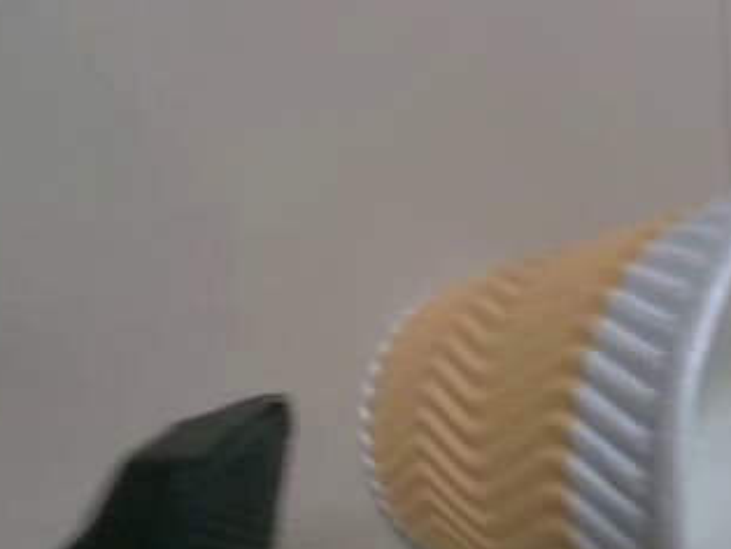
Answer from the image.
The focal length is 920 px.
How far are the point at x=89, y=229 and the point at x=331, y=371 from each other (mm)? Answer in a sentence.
Measured in 3D, the distance from the point at x=89, y=229 to the point at x=331, y=371 is 45 millimeters.

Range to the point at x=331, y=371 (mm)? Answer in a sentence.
The point at x=331, y=371 sits 159 millimeters from the camera.

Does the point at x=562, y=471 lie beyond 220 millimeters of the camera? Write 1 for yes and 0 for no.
0

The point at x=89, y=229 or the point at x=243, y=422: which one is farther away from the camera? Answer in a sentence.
Depth comparison of the point at x=89, y=229 and the point at x=243, y=422: the farther is the point at x=89, y=229.

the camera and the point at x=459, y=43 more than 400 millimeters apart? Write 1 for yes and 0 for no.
0

